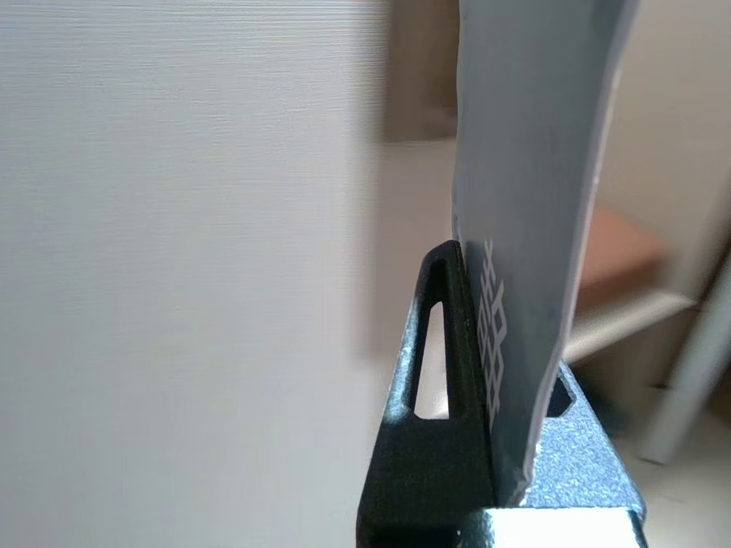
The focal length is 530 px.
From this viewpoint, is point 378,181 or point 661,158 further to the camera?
point 661,158

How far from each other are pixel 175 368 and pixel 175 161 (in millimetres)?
114

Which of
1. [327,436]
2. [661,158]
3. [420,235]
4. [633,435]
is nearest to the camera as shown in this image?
[420,235]

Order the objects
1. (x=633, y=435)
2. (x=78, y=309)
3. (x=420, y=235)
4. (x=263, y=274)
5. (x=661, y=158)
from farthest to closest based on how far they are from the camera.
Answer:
(x=633, y=435) > (x=661, y=158) > (x=420, y=235) > (x=263, y=274) > (x=78, y=309)

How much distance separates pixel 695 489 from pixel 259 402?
1111mm

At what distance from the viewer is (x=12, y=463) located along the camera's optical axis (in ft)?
0.875

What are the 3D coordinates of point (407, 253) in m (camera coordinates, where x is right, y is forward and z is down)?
(0.028, 0.337, -0.013)

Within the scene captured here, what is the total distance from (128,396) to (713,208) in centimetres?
90.5

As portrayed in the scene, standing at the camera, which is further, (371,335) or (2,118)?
(371,335)

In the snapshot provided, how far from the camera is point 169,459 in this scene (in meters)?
0.319

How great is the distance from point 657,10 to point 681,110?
17.0 centimetres

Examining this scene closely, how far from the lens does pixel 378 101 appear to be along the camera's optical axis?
0.877 feet

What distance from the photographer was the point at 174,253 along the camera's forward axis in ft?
0.834

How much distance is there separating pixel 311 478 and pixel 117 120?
0.972ft

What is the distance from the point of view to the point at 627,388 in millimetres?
1068

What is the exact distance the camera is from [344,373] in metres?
0.365

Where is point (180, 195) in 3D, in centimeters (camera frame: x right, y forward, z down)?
(-8.1, 24.1, -3.5)

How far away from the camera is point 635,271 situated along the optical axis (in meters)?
0.847

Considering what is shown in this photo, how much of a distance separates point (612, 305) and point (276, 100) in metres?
0.786

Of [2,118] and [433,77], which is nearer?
[2,118]

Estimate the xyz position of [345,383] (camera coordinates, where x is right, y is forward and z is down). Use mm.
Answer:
(-13, 370, 77)

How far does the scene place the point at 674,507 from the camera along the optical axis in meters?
1.008

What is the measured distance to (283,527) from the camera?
0.420 meters
